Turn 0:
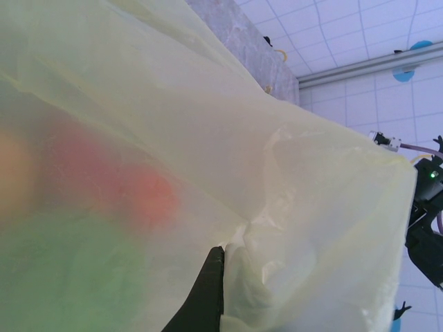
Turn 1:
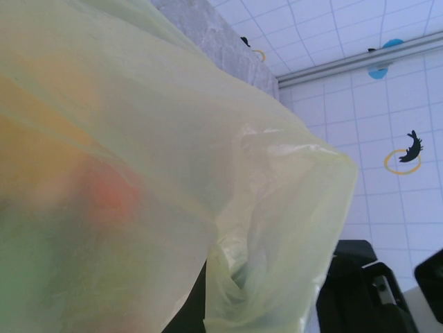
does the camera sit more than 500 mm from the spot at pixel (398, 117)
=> yep
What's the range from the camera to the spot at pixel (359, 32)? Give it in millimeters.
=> around 643 mm
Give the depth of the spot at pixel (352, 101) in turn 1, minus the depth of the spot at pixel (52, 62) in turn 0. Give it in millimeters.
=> 570 mm
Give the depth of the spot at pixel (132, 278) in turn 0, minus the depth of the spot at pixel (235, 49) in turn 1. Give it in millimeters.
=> -342 mm
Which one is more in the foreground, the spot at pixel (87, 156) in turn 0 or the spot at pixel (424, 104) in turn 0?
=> the spot at pixel (87, 156) in turn 0
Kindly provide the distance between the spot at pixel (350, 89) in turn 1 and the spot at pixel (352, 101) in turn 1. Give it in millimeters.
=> around 37 mm
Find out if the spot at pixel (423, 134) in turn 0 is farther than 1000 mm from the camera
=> nope
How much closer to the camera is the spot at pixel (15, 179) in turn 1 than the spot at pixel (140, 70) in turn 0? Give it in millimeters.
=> 52 mm
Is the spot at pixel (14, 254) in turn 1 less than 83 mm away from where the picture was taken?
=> nope
